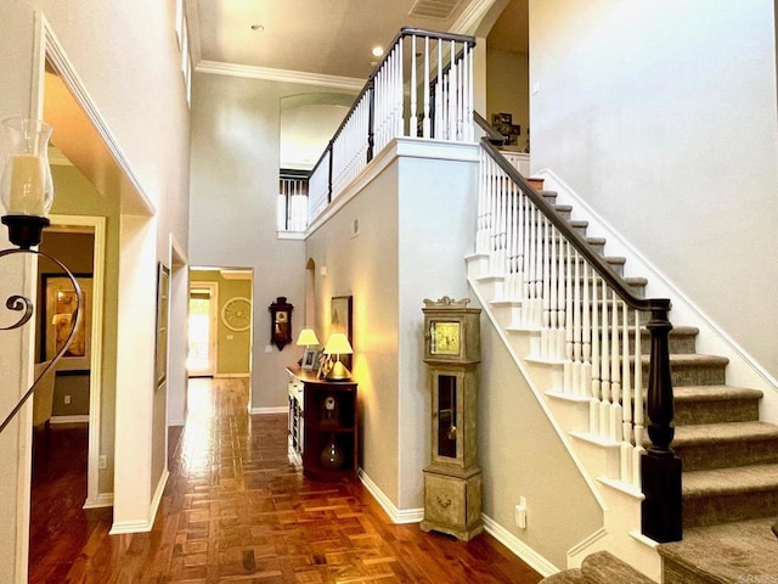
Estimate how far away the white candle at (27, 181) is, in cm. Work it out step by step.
Endpoints: (30, 155), (26, 215)
Physical span ≈ 13.2 cm
Span in the image = √((30 − 26)² + (215 − 155)²) = 60 px
Focal length ≈ 530 px
Distance = focal length × physical span / span in the image = 530 × 13.2 / 60 = 116.6 cm
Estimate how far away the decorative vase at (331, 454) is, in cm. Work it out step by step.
Endpoints: (332, 434), (332, 470)
Physical span ≈ 34.4 cm
Span in the image = 470 − 434 = 36 px
Distance = focal length × physical span / span in the image = 530 × 34.4 / 36 = 506.4 cm
